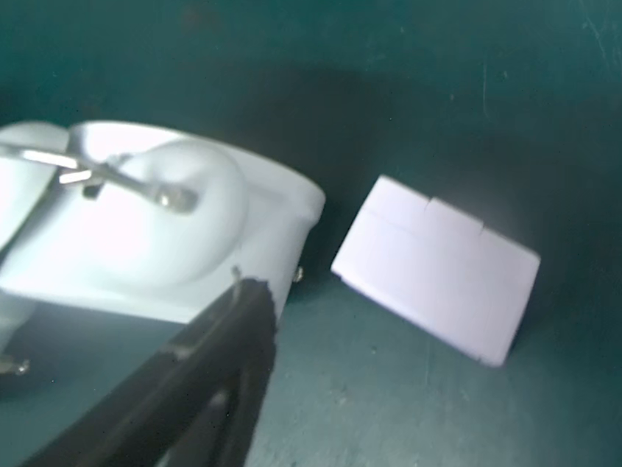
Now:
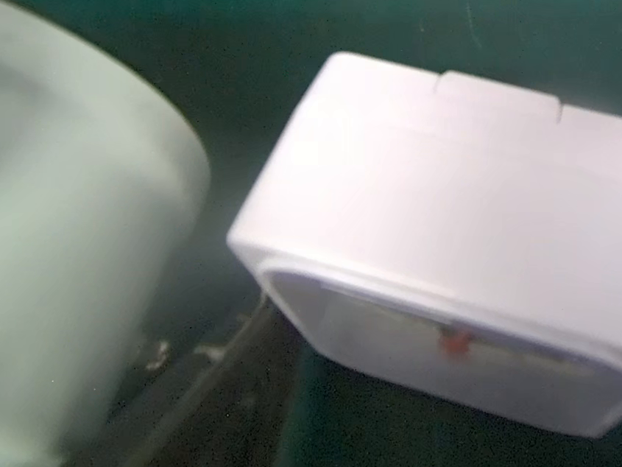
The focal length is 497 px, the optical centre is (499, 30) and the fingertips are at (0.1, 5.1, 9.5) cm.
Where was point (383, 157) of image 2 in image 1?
[398, 243]
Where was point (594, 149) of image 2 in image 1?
[492, 257]
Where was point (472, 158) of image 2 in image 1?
[437, 252]
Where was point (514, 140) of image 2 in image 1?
[456, 245]
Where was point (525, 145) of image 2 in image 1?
[460, 248]
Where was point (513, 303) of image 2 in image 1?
[441, 325]
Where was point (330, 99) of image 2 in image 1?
[375, 207]
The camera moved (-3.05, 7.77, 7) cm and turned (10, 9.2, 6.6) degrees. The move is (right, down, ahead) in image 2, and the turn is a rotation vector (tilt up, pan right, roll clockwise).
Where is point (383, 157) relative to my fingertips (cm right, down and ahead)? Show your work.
Match in image 1: (398, 243)
Lens distortion: small, but non-square pixels can throw off triangulation
Estimated depth ~ 7.5 cm
Right of the camera = (x - centre x) * depth / focal length = (383 - 499) * 7.5 / 497 = -1.8 cm
Down from the camera = (y - centre y) * depth / focal length = (157 - 30) * 7.5 / 497 = 1.9 cm
Offset = (right, down, depth) - fingertips = (-1.8, 1.9, 7.5) - (0.1, 5.1, 9.5) = (-1.9, -3.2, -2.0) cm
If I closed now, would that point be between the fingertips? no
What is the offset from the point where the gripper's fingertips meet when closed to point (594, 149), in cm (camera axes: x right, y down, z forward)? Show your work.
Match in image 1: (492, 257)
Lens distortion: small, but non-square pixels can throw off triangulation
Estimated depth ~ 7.7 cm
Right of the camera ~ 1.5 cm
Down from the camera ~ 1.7 cm
Offset = (right, down, depth) - fingertips = (1.5, 1.7, 7.7) - (0.1, 5.1, 9.5) = (1.4, -3.4, -1.8) cm
If I closed now, would that point be between the fingertips? no
